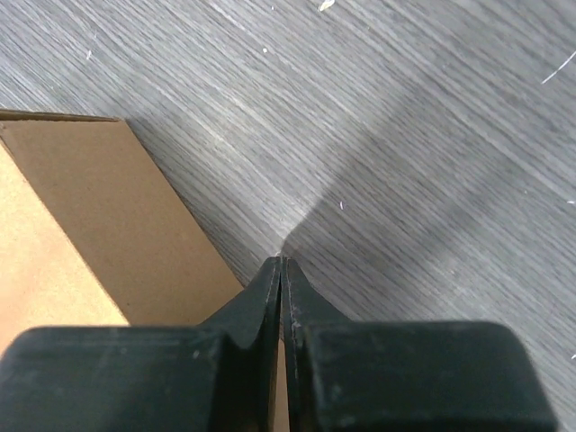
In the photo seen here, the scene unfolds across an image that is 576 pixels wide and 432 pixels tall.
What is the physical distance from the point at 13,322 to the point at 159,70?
11.8 centimetres

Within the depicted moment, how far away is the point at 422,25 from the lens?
0.120 meters

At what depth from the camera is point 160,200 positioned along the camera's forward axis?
0.506ft

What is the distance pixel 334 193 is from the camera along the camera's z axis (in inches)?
5.66

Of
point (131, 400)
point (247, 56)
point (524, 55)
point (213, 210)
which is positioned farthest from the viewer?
point (213, 210)

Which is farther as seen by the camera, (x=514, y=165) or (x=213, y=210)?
(x=213, y=210)

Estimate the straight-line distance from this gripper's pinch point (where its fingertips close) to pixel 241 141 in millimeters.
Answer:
53

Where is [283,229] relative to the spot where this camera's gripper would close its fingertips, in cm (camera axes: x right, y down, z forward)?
(0.2, -1.4, 0.5)

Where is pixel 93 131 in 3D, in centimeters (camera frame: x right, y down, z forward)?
(-7.7, -3.6, 14.3)

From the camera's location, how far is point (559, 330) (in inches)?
5.18

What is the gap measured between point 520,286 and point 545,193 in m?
0.036

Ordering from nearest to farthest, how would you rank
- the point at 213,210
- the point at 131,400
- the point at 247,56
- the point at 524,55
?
the point at 131,400 → the point at 524,55 → the point at 247,56 → the point at 213,210

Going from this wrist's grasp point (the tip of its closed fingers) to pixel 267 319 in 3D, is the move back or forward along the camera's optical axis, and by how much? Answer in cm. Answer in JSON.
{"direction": "back", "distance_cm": 6.5}

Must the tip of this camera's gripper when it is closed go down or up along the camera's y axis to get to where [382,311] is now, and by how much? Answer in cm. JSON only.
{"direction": "down", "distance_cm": 2.1}

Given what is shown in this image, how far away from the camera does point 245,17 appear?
13.7cm

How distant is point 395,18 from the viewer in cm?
12.2

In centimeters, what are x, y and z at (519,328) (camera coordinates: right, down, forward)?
(9.2, 4.2, 13.5)

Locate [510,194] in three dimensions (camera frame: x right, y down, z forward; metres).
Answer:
(0.081, -0.009, 0.125)

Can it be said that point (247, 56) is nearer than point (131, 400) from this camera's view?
No

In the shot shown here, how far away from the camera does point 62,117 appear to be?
13.7cm

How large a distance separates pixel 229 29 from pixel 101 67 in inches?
2.60

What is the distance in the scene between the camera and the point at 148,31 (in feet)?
0.491

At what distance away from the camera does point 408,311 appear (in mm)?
147

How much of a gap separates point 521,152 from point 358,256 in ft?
0.226

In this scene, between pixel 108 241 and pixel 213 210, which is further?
pixel 213 210

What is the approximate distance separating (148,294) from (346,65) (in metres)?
0.109

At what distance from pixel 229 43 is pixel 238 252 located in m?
0.089
